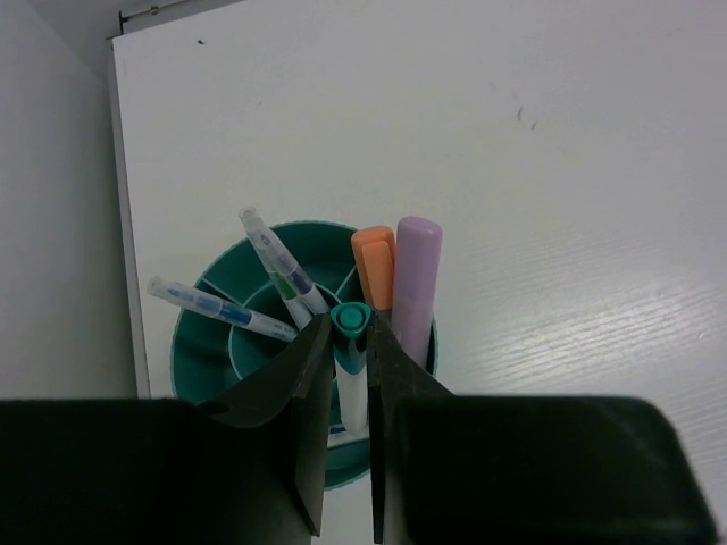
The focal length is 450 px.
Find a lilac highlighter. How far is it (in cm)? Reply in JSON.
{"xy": [417, 233], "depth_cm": 21.0}
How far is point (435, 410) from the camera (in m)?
0.034
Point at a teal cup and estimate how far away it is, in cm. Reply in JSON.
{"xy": [216, 354], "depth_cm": 27.6}
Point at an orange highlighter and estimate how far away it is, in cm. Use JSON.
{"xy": [375, 246], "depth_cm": 23.2}
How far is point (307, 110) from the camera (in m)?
0.401
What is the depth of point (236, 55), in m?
0.428
